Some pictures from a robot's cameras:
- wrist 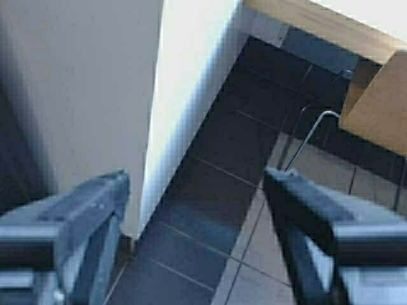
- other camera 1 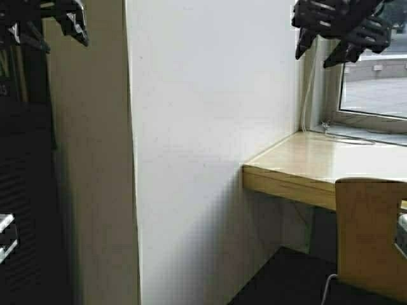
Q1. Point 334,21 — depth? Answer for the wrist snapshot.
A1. Its depth is about 0.94m.

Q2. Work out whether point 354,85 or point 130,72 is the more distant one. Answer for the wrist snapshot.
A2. Point 354,85, it's more distant.

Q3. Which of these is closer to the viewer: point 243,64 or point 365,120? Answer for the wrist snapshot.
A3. Point 365,120, by the look of it.

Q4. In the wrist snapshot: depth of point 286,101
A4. Estimated at 1.66m.

